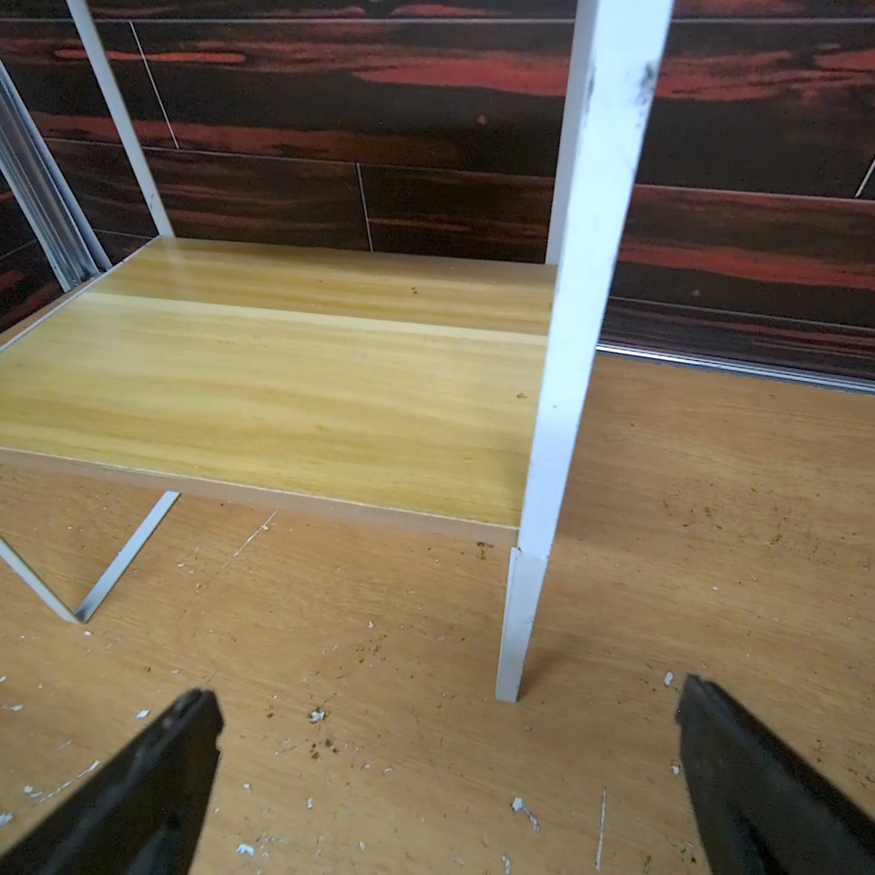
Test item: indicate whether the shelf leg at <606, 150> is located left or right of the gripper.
Right
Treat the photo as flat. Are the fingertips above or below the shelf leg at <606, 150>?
Below
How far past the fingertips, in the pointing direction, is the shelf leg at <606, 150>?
4.3 cm
